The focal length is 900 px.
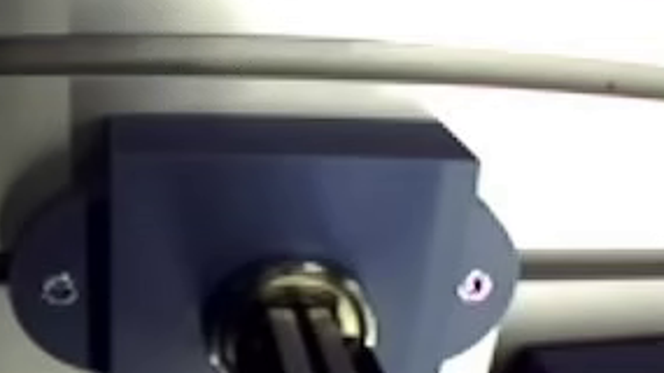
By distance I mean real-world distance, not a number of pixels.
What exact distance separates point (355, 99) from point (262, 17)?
0.028 metres

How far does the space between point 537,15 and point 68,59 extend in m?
0.105

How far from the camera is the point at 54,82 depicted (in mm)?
180

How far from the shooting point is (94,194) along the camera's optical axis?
18.0cm

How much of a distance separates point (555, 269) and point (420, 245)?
0.207ft

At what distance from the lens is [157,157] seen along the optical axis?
0.167m

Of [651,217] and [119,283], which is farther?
[651,217]

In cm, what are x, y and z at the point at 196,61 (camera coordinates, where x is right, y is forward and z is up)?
(-2.9, 19.1, 2.7)

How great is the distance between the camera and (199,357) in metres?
0.185

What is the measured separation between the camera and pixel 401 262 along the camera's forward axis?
0.187 m

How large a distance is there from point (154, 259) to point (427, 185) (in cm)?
5.7

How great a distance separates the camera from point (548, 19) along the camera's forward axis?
0.660ft

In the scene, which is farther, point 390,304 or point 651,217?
point 651,217

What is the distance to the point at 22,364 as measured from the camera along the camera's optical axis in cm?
20.4

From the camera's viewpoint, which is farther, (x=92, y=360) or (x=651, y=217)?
(x=651, y=217)

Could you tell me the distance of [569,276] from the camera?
23.2 cm

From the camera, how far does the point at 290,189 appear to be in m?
0.176

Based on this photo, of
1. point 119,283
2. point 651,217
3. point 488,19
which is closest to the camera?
point 119,283

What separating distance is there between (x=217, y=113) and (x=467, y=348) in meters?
0.085

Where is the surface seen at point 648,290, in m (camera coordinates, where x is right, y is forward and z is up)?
(0.090, 0.239, -0.027)

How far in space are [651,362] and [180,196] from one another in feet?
0.457

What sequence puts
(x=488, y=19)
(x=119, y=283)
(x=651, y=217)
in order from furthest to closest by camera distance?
(x=651, y=217), (x=488, y=19), (x=119, y=283)

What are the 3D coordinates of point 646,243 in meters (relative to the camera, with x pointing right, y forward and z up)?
(0.086, 0.232, -0.014)
